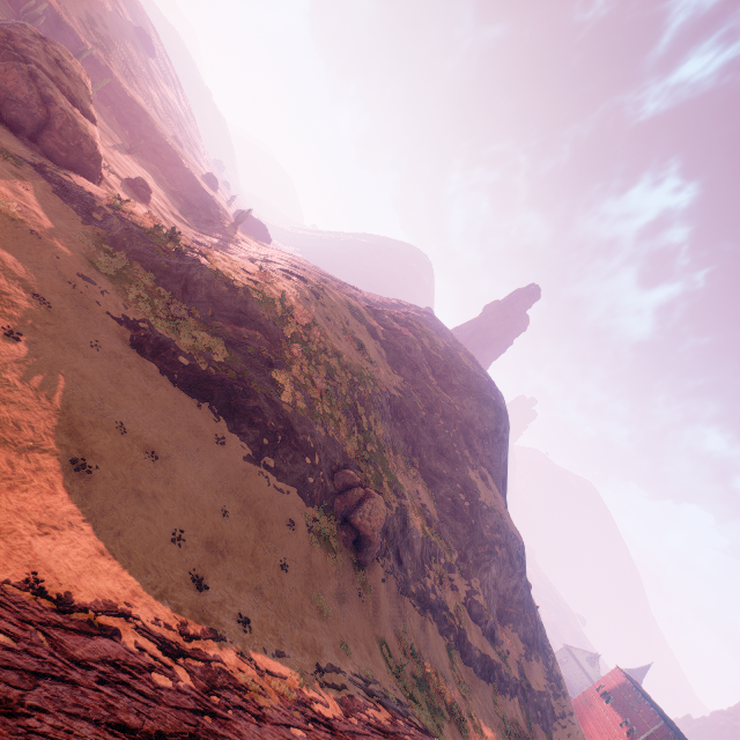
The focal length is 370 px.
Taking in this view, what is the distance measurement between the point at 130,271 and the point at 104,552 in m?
15.1

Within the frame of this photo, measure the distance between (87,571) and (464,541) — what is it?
1392 inches

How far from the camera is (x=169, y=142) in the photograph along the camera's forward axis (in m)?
61.6

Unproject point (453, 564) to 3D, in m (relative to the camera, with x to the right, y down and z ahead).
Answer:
(7.71, 17.92, 34.03)

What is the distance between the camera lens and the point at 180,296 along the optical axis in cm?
2084

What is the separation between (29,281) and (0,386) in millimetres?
5795

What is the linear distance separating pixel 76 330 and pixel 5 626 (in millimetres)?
11834

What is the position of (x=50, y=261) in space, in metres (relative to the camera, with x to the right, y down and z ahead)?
(-13.04, -4.41, 15.09)

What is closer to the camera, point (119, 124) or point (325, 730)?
point (325, 730)

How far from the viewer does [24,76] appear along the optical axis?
68.1 ft

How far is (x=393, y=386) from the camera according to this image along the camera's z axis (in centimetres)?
4206

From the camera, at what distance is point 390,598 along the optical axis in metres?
23.4

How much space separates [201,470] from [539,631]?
164ft

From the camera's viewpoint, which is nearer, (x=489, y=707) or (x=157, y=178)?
(x=489, y=707)

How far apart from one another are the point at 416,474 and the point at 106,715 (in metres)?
34.7

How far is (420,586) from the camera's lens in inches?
1082

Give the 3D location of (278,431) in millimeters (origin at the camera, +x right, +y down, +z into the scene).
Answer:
(-5182, 3487, 20859)

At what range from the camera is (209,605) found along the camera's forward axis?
1086 cm

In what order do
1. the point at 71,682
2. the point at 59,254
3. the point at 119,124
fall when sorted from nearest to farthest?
the point at 71,682
the point at 59,254
the point at 119,124

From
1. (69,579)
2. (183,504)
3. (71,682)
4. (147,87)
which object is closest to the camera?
(71,682)

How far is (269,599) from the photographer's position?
544 inches

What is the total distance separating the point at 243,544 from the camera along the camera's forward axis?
1469cm

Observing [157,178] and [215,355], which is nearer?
[215,355]
